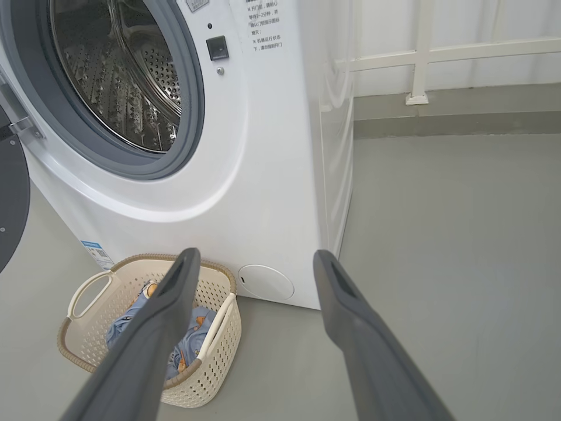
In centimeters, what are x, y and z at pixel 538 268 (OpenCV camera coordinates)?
(46.6, 10.5, 55.8)

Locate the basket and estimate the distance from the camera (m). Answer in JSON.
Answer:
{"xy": [75, 345], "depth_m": 0.435}

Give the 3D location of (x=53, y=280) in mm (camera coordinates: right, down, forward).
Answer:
(-638, 199, 740)

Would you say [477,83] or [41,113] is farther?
[477,83]

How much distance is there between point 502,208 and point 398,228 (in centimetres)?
23.4

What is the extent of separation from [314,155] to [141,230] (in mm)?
375

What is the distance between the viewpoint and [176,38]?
0.30 m

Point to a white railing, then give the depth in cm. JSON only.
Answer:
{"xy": [423, 58], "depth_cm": 97.1}

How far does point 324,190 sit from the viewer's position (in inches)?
15.23

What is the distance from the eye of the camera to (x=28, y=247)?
889 mm

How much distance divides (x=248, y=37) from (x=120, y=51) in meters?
0.42

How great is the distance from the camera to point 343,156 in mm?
581

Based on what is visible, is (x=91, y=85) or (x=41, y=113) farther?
(x=91, y=85)

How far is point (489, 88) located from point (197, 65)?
1.14m

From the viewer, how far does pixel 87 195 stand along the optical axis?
20.10 inches

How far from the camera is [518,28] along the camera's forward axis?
0.89 meters

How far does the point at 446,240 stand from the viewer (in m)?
0.65

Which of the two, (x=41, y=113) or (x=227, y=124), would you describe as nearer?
(x=227, y=124)

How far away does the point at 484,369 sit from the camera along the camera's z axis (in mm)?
439
